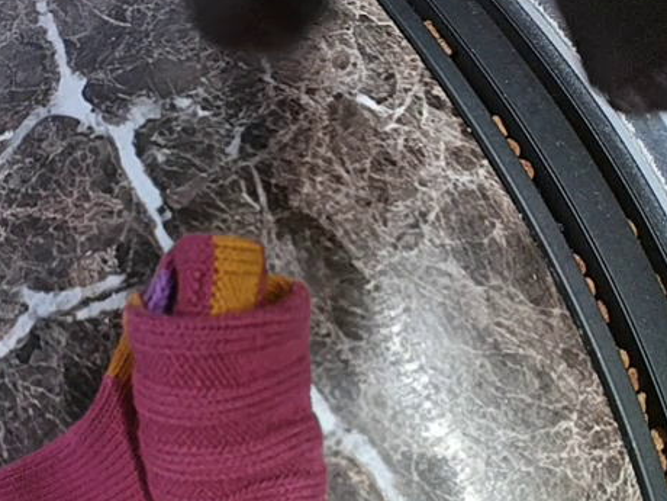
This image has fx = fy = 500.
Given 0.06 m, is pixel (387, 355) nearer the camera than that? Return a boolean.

False

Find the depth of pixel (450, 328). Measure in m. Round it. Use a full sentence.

From the viewpoint of this photo, pixel (450, 328) is 0.13 m away.

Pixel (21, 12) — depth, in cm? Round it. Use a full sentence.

Pixel (21, 12) appears at a camera distance of 15 cm.

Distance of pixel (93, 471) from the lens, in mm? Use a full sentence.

Pixel (93, 471) is at a depth of 90 mm.

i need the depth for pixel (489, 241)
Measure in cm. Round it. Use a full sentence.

From the viewpoint of this photo, pixel (489, 241) is 14 cm away.

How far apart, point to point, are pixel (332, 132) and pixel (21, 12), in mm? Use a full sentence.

From pixel (332, 132) to pixel (21, 12) it is 130 mm.

